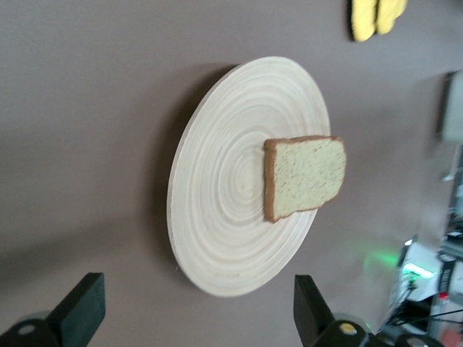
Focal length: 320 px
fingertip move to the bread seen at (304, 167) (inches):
5.0 to the right, then 1.0 up, then 11.4 forward
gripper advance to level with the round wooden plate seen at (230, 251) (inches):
9.3
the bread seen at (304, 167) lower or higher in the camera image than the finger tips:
higher
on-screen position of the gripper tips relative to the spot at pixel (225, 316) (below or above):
above
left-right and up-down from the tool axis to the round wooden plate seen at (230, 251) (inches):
0.9 to the right, then 3.0 down
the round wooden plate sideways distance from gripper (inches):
0.9 to the right
